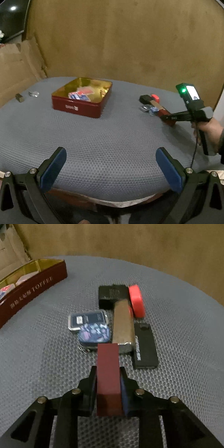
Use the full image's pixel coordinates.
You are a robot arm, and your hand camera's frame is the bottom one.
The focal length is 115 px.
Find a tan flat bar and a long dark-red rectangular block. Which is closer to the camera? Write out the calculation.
Tan flat bar: at (123, 323), depth ≈ 15.0 cm
Long dark-red rectangular block: at (108, 374), depth ≈ 10.4 cm
Compare the depths: 10.4 < 15.0
Answer: long dark-red rectangular block
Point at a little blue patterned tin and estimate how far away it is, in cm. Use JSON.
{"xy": [94, 334], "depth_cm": 14.2}
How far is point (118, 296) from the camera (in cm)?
17.5
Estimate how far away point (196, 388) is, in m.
0.120
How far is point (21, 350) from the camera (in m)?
0.142
